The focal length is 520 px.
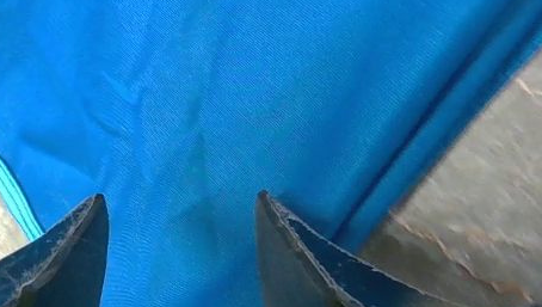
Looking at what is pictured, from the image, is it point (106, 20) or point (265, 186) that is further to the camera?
point (106, 20)

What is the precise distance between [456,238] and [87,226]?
3.43 inches

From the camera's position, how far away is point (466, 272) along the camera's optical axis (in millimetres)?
131

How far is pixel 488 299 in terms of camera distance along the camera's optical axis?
12.9cm

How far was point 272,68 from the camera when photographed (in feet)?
0.509

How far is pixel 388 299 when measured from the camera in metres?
0.080

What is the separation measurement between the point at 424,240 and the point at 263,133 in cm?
5.3

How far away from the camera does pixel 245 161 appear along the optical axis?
161 millimetres

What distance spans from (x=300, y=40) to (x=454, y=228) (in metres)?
0.064

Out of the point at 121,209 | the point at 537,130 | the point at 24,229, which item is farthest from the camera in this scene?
the point at 24,229

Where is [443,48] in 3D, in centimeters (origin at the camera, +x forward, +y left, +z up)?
(12.9, -4.0, 2.5)

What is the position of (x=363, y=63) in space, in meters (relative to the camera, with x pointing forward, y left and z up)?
(0.140, -0.023, 0.023)

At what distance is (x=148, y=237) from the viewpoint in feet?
0.595

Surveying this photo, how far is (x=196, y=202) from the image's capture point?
0.171 m

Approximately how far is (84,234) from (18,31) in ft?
0.514

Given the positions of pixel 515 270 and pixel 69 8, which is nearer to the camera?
pixel 515 270

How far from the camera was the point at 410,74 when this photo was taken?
0.133 meters
